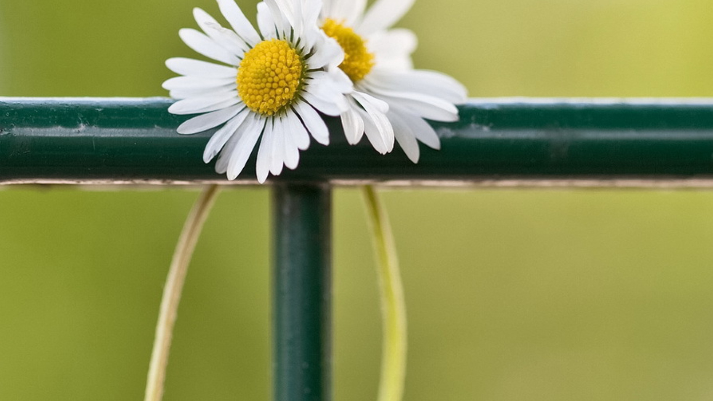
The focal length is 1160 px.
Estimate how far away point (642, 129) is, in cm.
10.0
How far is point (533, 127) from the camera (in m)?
0.099
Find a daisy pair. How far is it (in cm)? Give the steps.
Position in the image: (309, 65)
Edge pixels: (166, 81), (456, 81)
Size in the image = 456 - 166 = 290 px
Real size: about 2.5 cm
Distance = focal length * real size / size in the image = 1160 * 2.5 / 290 = 10.0 cm
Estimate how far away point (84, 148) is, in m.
0.097
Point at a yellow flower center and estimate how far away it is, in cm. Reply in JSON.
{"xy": [270, 76], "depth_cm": 9.9}
